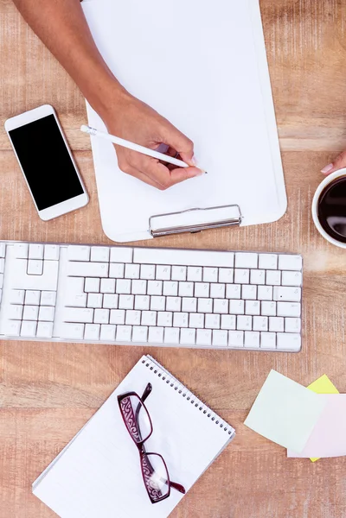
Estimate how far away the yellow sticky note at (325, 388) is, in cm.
84.5
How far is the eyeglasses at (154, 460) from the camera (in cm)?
83.1
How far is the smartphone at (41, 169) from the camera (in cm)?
84.6
